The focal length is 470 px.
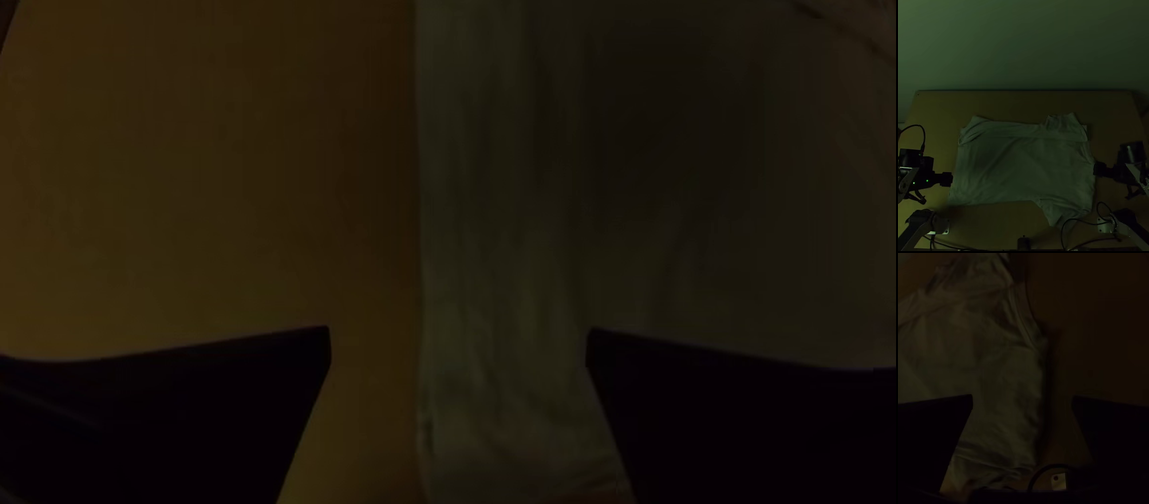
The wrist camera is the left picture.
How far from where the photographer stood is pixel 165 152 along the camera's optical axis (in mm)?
200

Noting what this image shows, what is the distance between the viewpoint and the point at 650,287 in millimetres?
225

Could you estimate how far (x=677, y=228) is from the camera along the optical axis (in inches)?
9.11

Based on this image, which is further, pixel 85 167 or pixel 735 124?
pixel 735 124

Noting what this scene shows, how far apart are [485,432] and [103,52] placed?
303mm

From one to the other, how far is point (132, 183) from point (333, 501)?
0.187m

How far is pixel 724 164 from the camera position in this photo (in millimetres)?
241

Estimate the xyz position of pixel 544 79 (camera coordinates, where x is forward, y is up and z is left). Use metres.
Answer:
(0.227, 0.091, -0.050)

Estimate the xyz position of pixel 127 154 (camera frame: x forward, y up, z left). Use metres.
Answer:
(0.197, 0.048, 0.170)

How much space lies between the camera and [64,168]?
19.0 centimetres

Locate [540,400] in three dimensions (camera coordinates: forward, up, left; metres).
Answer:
(0.211, -0.072, -0.044)

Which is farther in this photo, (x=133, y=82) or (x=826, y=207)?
(x=826, y=207)

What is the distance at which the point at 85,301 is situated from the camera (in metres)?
0.185

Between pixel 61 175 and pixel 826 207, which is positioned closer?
pixel 61 175

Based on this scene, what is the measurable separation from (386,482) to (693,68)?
29.2 cm

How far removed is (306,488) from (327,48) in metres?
0.219

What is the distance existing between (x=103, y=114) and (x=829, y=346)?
1.599ft

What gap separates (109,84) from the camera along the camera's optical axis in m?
0.200

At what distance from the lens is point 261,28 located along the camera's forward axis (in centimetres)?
21.5

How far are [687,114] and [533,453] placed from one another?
208 millimetres

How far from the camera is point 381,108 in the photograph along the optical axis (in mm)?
218
